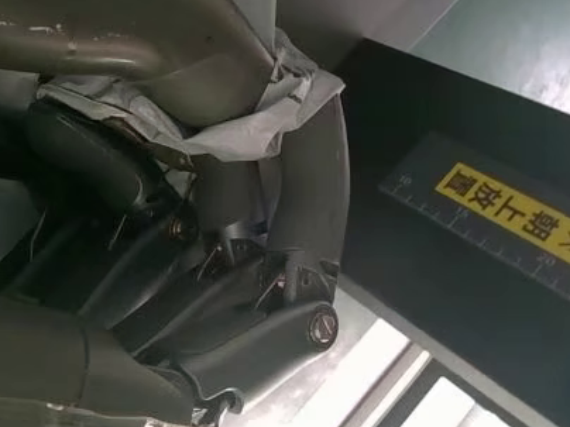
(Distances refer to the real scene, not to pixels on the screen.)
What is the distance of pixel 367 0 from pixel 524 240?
0.548ft

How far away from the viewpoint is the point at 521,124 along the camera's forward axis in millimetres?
293

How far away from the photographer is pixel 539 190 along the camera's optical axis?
0.276 metres

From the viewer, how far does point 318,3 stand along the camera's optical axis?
1.048 ft

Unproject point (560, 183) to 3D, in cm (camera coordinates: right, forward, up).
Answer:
(12.4, 27.4, 1.3)

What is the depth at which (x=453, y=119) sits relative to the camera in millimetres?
311

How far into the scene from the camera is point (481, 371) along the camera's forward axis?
25.4 cm

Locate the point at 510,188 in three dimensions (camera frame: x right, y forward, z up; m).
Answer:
(0.104, 0.282, 0.012)

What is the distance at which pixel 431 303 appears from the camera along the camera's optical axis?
0.275 metres

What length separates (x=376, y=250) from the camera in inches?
11.72

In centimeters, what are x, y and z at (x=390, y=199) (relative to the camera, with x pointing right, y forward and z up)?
(5.3, 30.7, 0.7)

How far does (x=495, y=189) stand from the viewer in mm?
284

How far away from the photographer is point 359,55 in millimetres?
357
